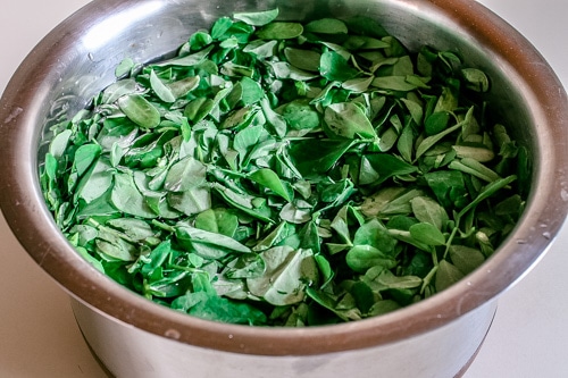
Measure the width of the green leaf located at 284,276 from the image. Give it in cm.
2 cm
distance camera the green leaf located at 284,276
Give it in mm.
485 mm
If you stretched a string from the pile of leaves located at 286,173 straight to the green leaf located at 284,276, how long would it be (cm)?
6 cm
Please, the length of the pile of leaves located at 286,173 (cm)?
20 cm
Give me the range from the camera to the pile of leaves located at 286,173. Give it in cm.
52 cm
